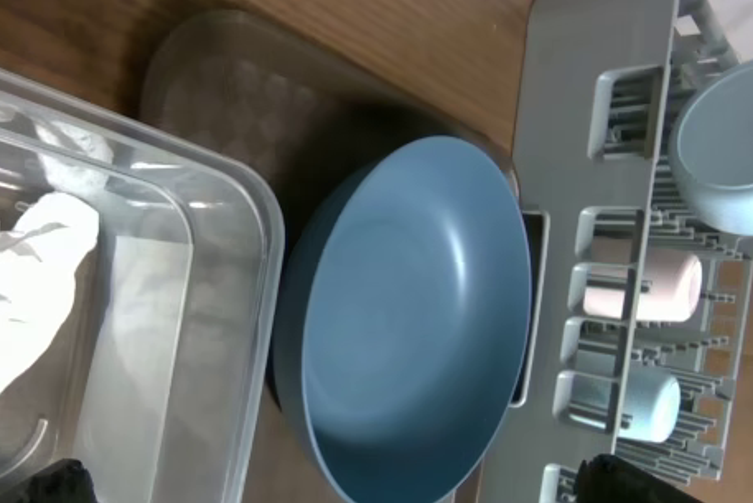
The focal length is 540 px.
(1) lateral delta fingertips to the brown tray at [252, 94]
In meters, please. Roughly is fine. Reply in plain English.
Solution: The horizontal offset in the image from the tool tip to the brown tray at [252, 94] is 0.04 meters left.
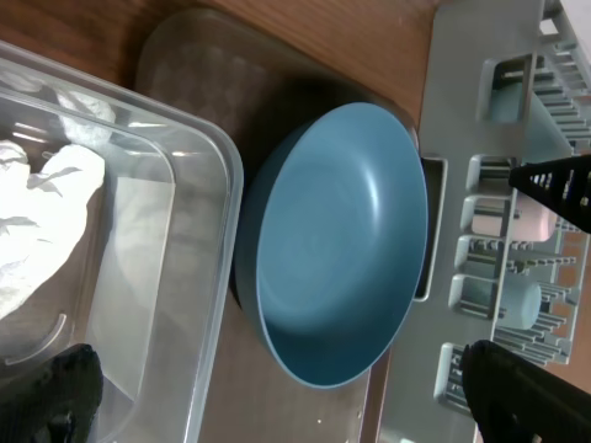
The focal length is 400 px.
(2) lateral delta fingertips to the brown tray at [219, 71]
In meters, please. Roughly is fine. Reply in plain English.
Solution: The horizontal offset in the image from the tool tip to the brown tray at [219, 71] is 0.04 meters left.
